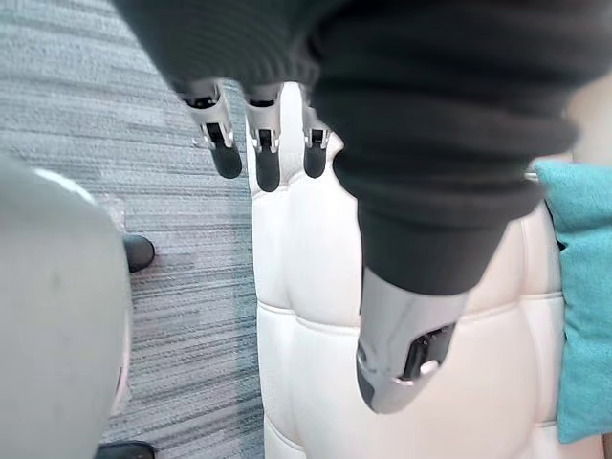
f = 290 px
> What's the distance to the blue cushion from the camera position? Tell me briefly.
About 425 mm from the camera.
